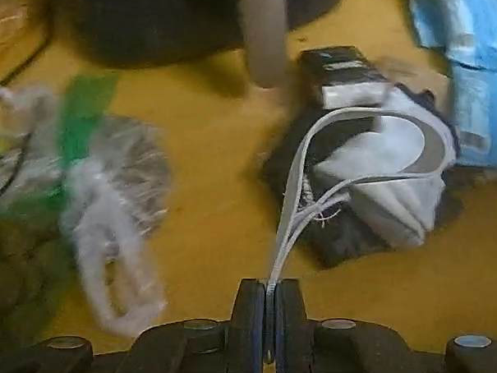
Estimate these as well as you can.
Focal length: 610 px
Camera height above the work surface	336 mm.
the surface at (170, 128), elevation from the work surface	0 mm.
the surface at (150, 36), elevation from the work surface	37 mm.
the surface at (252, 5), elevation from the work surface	92 mm.
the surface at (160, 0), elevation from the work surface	72 mm.
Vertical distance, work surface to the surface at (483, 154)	21 mm.
